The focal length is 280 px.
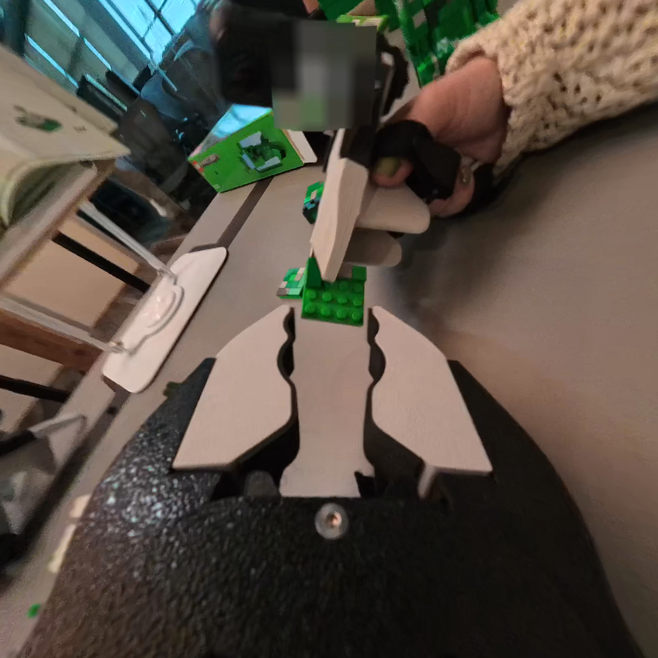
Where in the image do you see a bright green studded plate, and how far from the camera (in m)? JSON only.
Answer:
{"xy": [332, 302], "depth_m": 0.140}

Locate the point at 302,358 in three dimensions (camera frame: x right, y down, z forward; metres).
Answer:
(-0.021, 0.024, 0.220)

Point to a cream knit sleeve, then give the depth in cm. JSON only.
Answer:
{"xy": [569, 71], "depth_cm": 14.8}

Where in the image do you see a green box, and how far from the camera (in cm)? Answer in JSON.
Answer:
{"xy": [249, 156], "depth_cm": 43.3}

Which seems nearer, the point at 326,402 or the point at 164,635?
the point at 164,635

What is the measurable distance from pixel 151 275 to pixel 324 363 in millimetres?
3245

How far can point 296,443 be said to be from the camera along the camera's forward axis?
7.8 centimetres

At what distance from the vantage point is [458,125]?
0.153 m

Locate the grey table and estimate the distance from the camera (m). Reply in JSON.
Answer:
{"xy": [498, 320], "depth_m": 0.155}

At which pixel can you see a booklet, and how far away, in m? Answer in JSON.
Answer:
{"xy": [35, 142], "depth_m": 0.264}

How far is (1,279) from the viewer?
0.259m

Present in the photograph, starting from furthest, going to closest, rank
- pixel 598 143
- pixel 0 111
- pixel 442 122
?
pixel 0 111
pixel 598 143
pixel 442 122

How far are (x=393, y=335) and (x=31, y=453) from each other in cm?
44.9

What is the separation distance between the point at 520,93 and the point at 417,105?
0.188 ft

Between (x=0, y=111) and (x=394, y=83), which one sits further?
(x=0, y=111)

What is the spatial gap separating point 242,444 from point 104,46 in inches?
287.57

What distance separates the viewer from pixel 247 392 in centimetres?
8.1

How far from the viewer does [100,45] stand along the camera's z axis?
14.575 feet

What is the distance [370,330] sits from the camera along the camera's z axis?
0.120 metres

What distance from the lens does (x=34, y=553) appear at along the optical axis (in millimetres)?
277

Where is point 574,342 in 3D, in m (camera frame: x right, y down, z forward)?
(0.117, 0.006, 0.132)

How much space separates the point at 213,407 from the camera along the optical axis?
0.247 feet
